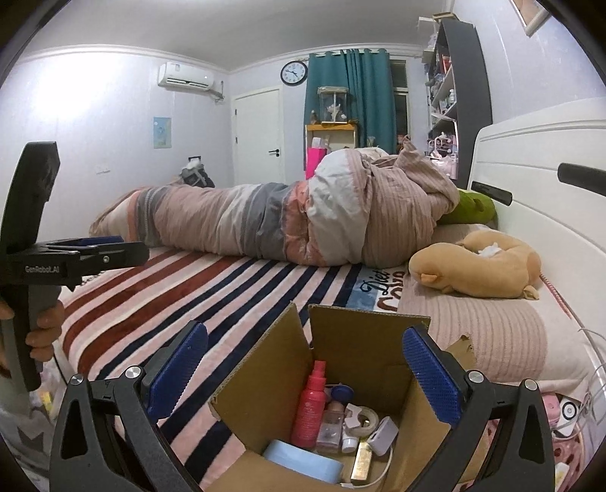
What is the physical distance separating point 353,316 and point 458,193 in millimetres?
619

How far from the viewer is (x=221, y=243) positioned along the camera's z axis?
0.774m

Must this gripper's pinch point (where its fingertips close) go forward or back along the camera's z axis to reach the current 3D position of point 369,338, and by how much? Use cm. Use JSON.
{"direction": "forward", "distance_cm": 10.3}

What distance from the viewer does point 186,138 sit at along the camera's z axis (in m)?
2.511

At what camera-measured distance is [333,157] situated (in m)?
0.678

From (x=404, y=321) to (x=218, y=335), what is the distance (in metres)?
0.373

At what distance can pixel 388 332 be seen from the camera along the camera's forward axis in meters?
0.220

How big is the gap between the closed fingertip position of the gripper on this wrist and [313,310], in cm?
11.8

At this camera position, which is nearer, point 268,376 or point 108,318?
point 268,376

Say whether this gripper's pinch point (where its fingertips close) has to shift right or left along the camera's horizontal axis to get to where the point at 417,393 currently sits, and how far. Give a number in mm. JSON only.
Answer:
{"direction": "right", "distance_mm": 117}

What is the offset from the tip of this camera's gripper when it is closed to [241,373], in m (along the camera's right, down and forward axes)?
(-0.050, 0.056, 0.037)

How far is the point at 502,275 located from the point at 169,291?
82.5cm

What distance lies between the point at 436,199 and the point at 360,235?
0.259 meters

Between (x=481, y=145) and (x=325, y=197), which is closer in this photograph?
(x=325, y=197)

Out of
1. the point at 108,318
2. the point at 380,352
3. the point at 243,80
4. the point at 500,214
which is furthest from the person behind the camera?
the point at 243,80

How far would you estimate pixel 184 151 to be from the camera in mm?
2534

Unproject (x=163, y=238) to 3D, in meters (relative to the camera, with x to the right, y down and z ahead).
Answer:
(-0.575, -0.083, 0.841)

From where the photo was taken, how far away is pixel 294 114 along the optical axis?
282.1 centimetres

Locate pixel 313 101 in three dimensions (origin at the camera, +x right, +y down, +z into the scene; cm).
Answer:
(13.7, -205.0, 255.9)

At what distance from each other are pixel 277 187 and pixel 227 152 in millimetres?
3087

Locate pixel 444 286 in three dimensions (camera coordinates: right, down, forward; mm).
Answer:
(289, 58, 410)

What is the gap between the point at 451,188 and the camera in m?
0.576

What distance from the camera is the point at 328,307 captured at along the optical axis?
9.38 inches

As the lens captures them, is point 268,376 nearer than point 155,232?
Yes

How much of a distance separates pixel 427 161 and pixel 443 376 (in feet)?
2.274

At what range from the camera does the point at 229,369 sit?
1.182 ft

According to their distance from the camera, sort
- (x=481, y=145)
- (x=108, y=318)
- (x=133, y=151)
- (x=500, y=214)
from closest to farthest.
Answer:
(x=108, y=318), (x=500, y=214), (x=481, y=145), (x=133, y=151)
